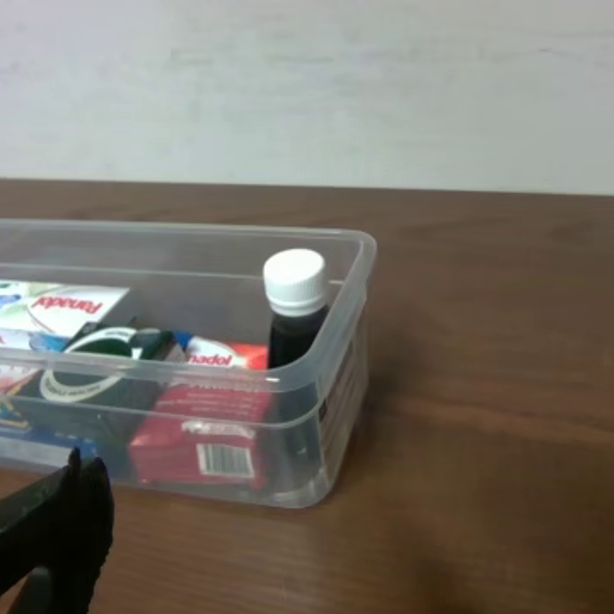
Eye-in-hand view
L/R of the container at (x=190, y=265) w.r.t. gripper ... left
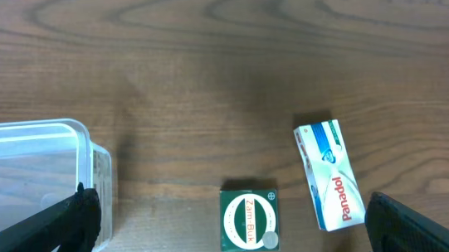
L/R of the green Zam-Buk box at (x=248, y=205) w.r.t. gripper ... right
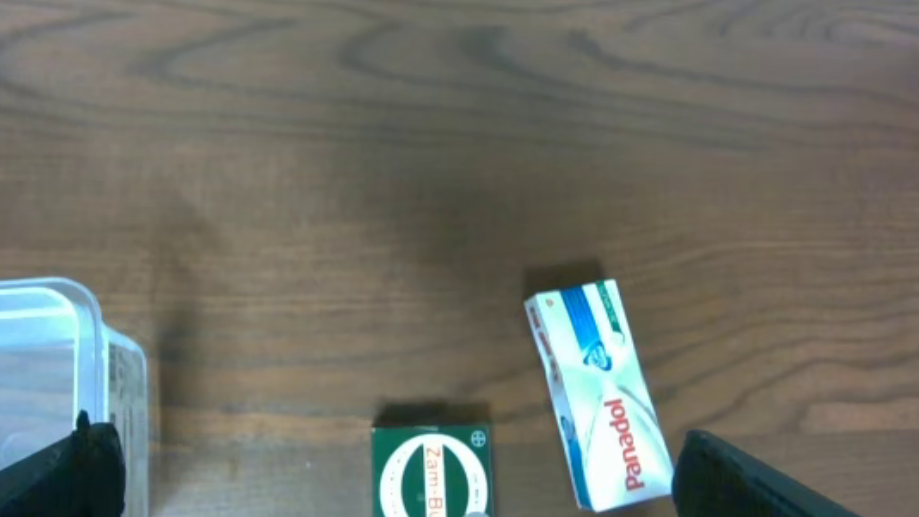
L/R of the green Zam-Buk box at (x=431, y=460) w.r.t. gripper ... right
